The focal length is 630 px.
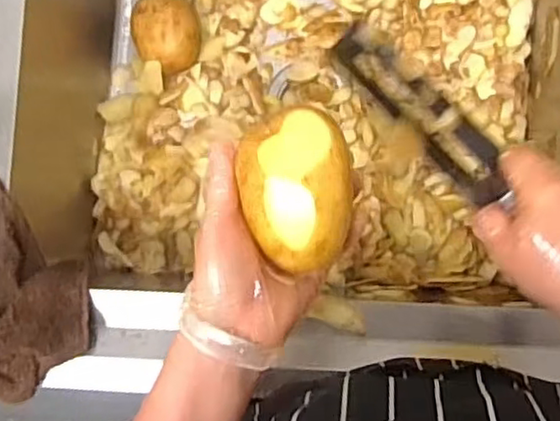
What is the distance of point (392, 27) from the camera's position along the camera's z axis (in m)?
0.74

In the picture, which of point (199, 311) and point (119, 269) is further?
point (119, 269)

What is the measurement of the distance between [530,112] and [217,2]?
399 mm

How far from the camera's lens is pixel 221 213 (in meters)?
0.38

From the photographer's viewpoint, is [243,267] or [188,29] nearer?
[243,267]

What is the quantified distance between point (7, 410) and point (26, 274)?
909 mm

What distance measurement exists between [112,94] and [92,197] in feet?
0.43

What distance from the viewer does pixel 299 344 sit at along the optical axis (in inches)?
21.63

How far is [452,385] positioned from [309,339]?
0.532ft

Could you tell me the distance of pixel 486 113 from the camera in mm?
716

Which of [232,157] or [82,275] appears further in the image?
[82,275]

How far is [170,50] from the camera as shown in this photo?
2.392ft

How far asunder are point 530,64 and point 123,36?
19.13 inches

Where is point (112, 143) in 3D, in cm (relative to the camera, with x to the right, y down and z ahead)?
(-20.0, -8.0, 75.7)

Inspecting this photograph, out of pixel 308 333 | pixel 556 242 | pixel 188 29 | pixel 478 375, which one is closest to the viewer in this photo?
pixel 556 242

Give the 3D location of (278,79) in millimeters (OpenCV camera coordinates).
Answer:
(-2, -164, 781)

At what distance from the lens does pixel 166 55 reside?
2.395 feet

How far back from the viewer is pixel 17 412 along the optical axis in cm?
133.9

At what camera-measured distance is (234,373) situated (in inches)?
14.96

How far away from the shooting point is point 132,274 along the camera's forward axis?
768 mm

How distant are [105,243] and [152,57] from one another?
22.6 cm

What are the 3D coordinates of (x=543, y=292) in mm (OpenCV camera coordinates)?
(160, 50, 379)

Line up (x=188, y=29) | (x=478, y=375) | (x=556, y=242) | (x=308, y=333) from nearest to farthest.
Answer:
(x=556, y=242) → (x=478, y=375) → (x=308, y=333) → (x=188, y=29)
